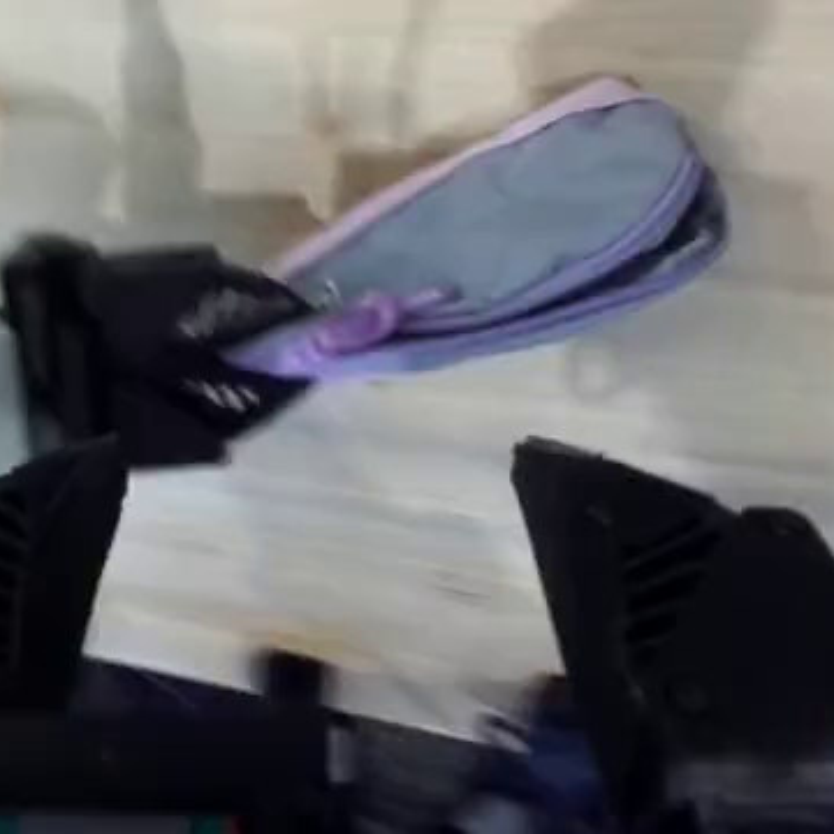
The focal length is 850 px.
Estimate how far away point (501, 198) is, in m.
0.326
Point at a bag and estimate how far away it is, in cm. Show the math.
Location: (561, 223)
Opposite edges: (268, 375), (696, 153)
Span in pixels = √((696 − 268)² + (375 − 153)²) = 482 px
True span ≈ 17.7 cm
Distance = focal length × true span / span in pixels = 850 × 17.7 / 482 = 31.2 cm
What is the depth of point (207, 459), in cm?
34.7
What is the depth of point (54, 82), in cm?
40.9
